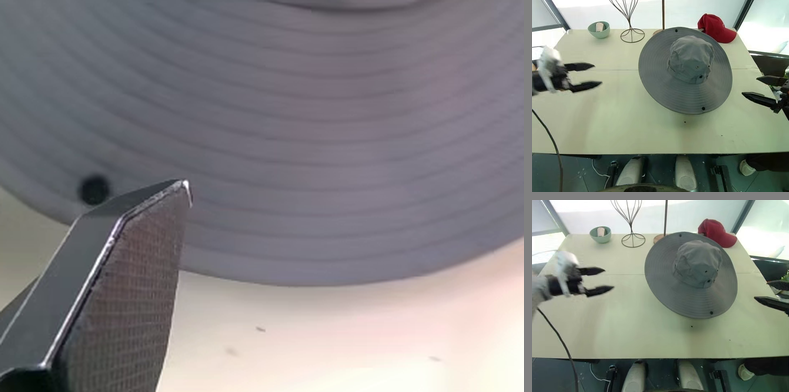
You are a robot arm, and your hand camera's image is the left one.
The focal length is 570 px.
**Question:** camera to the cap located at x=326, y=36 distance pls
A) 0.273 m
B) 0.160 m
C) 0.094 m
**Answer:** B) 0.160 m

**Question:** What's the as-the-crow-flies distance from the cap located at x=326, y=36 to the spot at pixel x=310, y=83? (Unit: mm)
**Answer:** 15 mm

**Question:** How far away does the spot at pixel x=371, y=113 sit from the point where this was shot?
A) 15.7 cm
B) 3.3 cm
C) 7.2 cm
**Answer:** A) 15.7 cm

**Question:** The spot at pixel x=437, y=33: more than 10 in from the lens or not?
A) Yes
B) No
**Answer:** B) No

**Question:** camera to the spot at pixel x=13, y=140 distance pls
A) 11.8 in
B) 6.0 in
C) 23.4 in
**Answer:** B) 6.0 in

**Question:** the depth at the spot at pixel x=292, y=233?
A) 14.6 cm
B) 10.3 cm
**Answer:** A) 14.6 cm

